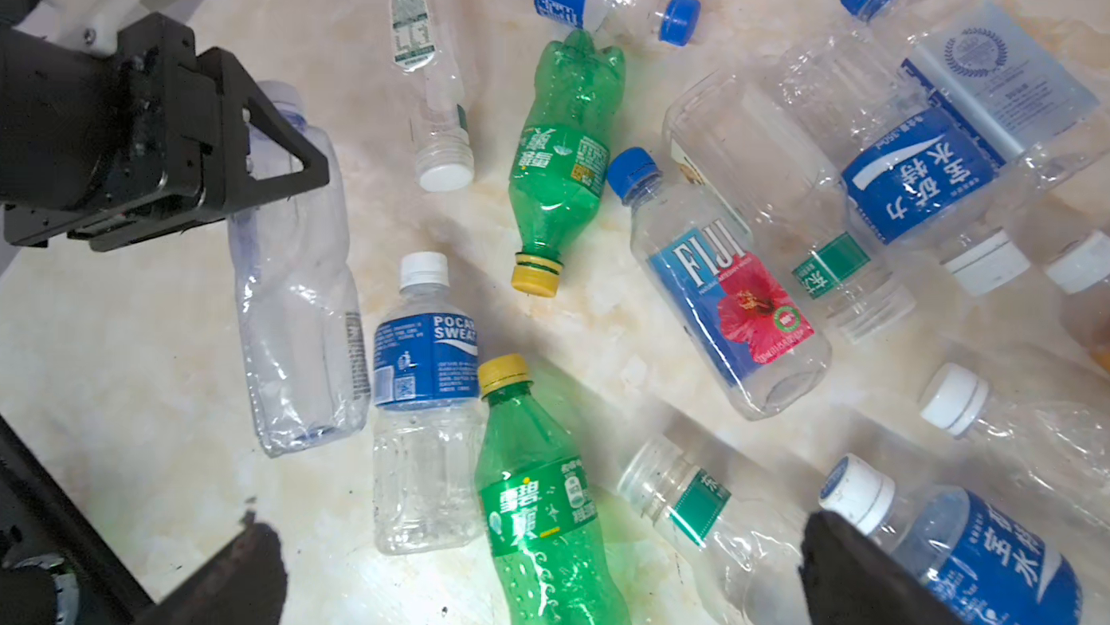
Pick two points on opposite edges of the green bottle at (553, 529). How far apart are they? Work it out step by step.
Real size ≈ 5.5 cm
Edges: (490, 543), (595, 520)
Size in pixels = √((595 - 490)² + (543 - 520)²) = 107 px
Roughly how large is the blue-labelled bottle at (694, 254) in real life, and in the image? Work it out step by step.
Real size ≈ 16.2 cm
Edges: (620, 153), (798, 397)
Size in pixels = √((798 - 620)² + (397 - 153)²) = 302 px
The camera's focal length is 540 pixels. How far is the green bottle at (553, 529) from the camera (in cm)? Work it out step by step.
Depth = focal length · real size / size in pixels = 540 · 5.5 / 107 = 27.8 cm
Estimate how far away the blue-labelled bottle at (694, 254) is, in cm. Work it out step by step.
Depth = focal length · real size / size in pixels = 540 · 16.2 / 302 = 29.0 cm
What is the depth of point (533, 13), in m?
0.438
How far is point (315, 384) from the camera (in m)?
0.252
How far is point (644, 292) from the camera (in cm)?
35.2
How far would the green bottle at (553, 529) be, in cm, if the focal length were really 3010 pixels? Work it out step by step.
Depth = focal length · real size / size in pixels = 3010 · 5.5 / 107 = 154.7 cm
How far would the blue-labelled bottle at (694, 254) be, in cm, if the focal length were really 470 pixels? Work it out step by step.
Depth = focal length · real size / size in pixels = 470 · 16.2 / 302 = 25.2 cm
